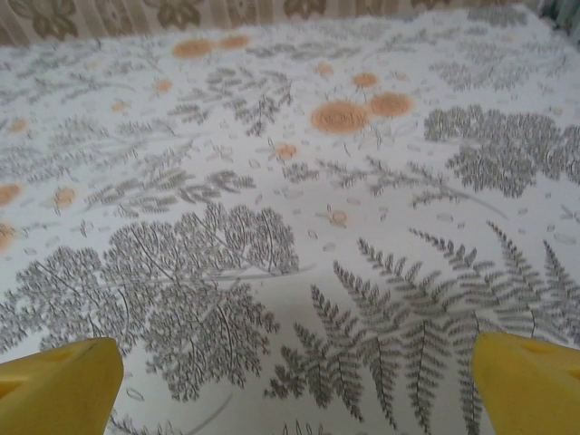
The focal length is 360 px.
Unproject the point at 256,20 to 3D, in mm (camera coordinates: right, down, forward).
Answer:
(-41, -224, 399)

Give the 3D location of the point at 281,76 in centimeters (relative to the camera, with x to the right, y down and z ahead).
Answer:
(-1.0, -12.0, 30.1)

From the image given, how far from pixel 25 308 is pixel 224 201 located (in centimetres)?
11.5

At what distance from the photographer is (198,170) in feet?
0.77

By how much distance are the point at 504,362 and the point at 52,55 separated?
446 mm

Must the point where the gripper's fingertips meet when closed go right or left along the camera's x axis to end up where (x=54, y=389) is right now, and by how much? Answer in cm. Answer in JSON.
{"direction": "left", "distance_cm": 4.8}

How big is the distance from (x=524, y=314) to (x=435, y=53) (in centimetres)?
24.3

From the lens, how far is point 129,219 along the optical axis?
21.0 cm

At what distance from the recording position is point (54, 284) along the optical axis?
0.608ft

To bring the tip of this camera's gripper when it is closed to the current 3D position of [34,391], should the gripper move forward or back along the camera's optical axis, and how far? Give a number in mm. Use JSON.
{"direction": "back", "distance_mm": 29}

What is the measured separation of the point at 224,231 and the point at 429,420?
0.13 meters

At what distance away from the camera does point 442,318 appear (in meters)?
0.16

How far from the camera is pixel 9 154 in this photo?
0.845 ft

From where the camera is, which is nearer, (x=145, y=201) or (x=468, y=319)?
(x=468, y=319)

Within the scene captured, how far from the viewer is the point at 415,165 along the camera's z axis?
0.735 ft

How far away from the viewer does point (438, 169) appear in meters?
0.22

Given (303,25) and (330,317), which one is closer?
(330,317)

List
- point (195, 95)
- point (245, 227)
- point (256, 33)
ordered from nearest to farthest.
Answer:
1. point (245, 227)
2. point (195, 95)
3. point (256, 33)

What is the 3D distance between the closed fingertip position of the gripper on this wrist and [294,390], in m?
0.06

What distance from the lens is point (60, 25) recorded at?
0.39m

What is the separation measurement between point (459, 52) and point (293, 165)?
0.20 meters

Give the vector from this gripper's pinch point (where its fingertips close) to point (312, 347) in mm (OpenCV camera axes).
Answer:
(7, 22, 64)

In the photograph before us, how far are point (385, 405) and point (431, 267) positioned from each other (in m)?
0.07

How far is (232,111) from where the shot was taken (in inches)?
10.74

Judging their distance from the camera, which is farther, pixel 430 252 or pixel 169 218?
pixel 169 218

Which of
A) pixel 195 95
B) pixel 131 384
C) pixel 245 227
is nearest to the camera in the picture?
pixel 131 384

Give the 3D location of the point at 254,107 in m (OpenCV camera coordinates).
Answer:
(-0.030, -0.085, 0.274)
